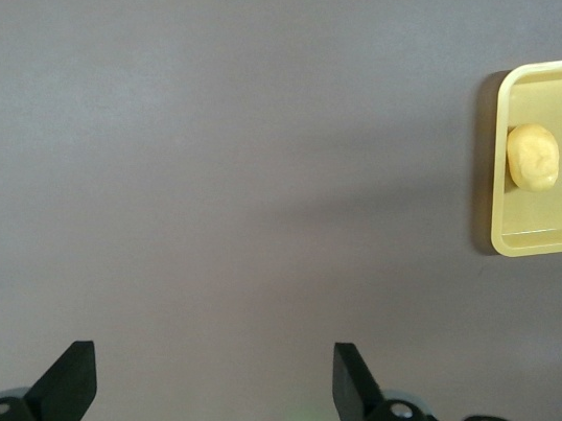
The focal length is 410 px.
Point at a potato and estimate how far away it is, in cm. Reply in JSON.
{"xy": [533, 158], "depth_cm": 52.3}
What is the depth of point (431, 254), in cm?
58.9
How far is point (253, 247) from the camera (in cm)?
58.6
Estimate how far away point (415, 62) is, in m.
0.527
